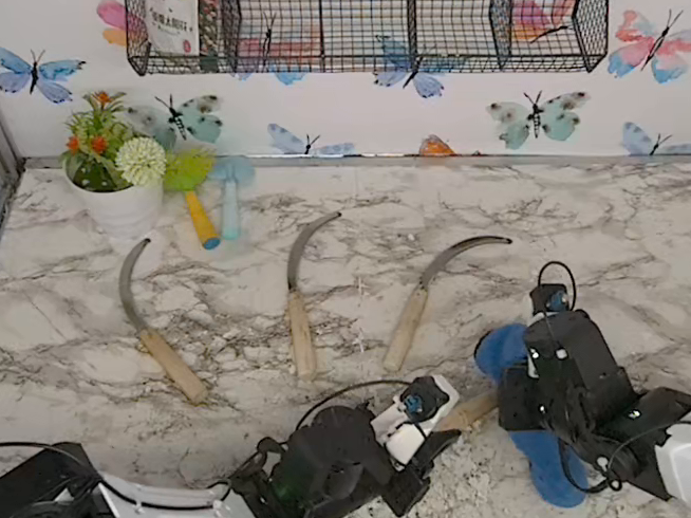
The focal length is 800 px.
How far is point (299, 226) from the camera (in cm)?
115.5
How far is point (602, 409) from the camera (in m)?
0.68
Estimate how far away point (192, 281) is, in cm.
109.2
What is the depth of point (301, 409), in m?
0.97
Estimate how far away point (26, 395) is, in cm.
98.5
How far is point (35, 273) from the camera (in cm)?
109.7
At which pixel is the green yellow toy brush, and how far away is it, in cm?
(187, 173), 119.7 cm
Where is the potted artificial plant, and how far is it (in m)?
(114, 169), 1.023 m
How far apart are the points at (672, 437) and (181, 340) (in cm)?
62.9
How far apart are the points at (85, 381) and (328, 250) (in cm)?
36.4
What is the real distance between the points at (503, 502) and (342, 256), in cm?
39.6
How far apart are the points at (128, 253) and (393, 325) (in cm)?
38.7
